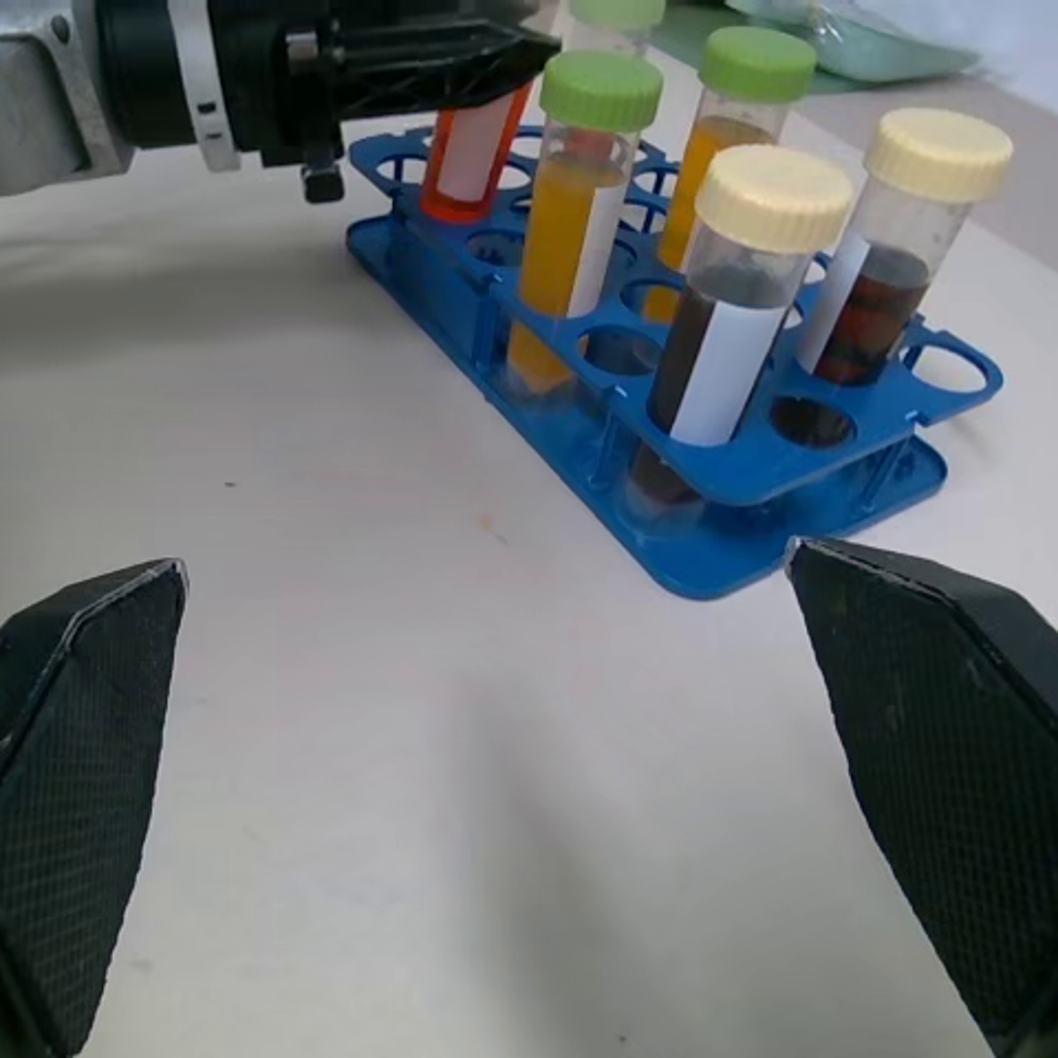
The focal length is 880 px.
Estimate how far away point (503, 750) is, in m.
0.224
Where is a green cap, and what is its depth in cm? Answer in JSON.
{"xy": [591, 89], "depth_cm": 24.4}
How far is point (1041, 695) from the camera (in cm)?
6.4
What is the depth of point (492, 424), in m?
0.322
